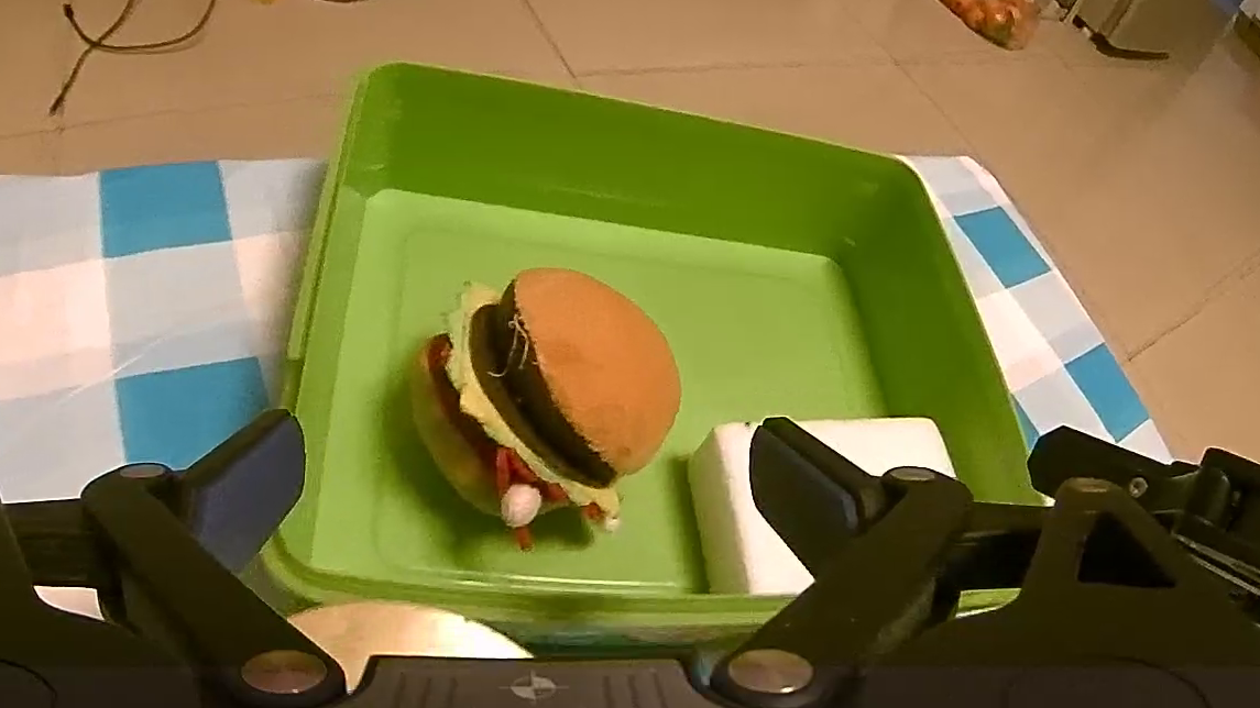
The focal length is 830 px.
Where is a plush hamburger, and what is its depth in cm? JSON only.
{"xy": [548, 388], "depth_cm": 21.7}
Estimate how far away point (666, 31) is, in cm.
108.7
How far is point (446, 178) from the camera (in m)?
0.348
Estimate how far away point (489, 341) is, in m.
0.233
